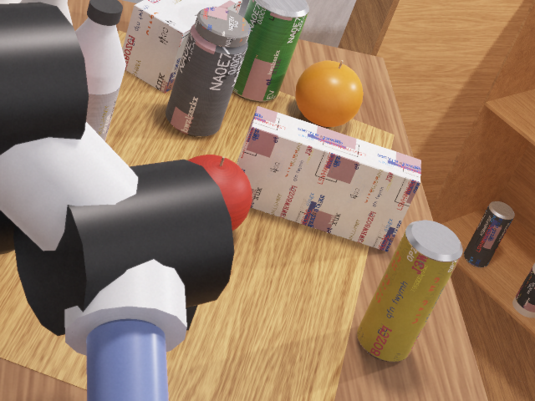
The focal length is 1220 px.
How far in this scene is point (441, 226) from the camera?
107.5 centimetres

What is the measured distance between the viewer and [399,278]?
106.5 centimetres

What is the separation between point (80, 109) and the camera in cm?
77.3

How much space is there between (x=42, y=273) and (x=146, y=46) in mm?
553

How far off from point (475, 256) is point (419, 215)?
1098 mm

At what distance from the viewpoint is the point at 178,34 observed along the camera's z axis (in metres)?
1.311

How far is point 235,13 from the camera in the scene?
4.159 feet

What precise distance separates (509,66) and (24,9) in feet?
5.170

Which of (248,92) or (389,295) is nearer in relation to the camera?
(389,295)

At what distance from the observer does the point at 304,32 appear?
8.110ft

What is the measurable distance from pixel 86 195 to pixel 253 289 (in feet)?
1.237

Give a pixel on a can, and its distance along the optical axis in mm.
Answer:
[409, 290], 1064 mm

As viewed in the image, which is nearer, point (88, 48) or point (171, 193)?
point (171, 193)

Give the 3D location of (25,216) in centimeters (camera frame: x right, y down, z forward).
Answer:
(-15.7, 1.1, 79.2)

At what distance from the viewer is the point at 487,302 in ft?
7.667

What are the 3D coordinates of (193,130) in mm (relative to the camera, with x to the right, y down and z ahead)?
(-78, -74, 1294)

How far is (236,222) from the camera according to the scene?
115.5 cm

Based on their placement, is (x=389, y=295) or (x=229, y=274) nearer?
(x=229, y=274)
